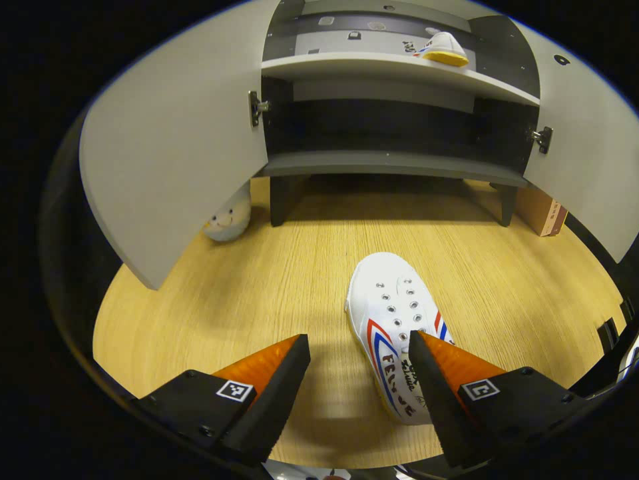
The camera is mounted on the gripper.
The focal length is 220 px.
which nearer the small round white toy near (228, 220) vs the white shoe near (396, 327) ... the white shoe
the shoe cabinet near (392, 163) depth (from camera) ... 280 millimetres
farther of the surface at (383, 125) and the surface at (321, 347) ... the surface at (383, 125)
distance camera to the wooden floor near (251, 293) ... 278 millimetres
